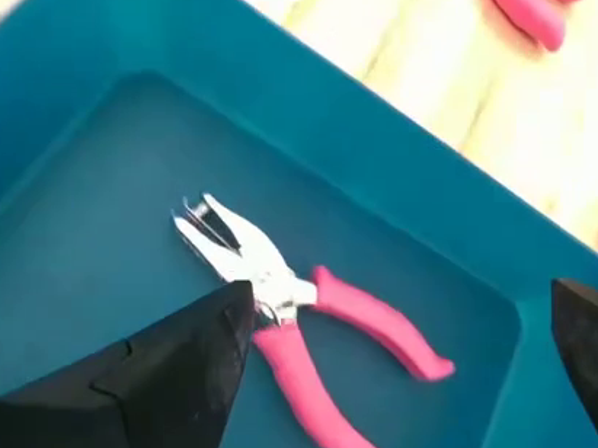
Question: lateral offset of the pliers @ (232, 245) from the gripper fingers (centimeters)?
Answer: left 6.1 cm

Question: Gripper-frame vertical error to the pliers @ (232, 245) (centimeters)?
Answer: down 2.4 cm

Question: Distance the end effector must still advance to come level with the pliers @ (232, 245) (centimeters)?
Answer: 8.2 cm

